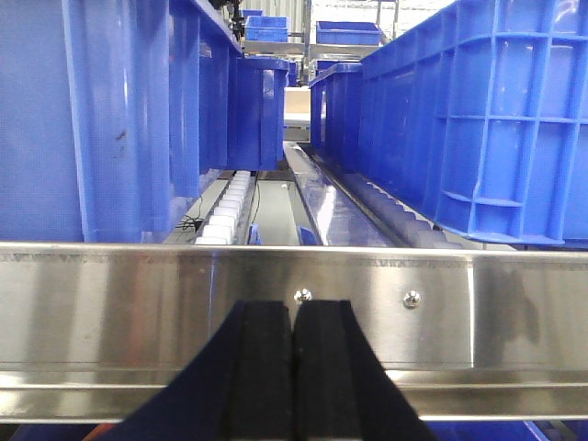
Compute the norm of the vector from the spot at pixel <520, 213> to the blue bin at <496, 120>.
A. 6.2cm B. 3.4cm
A.

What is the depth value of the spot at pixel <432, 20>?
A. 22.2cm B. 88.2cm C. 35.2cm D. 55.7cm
C.

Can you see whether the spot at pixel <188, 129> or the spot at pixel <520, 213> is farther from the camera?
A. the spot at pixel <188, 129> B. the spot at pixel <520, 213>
A.

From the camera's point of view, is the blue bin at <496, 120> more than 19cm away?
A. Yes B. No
A.

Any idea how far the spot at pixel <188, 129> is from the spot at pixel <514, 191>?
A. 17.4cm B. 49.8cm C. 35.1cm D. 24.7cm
D.

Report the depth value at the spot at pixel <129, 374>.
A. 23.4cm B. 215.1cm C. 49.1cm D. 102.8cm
A.

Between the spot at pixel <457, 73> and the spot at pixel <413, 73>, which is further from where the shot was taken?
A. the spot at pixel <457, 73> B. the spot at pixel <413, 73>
B.

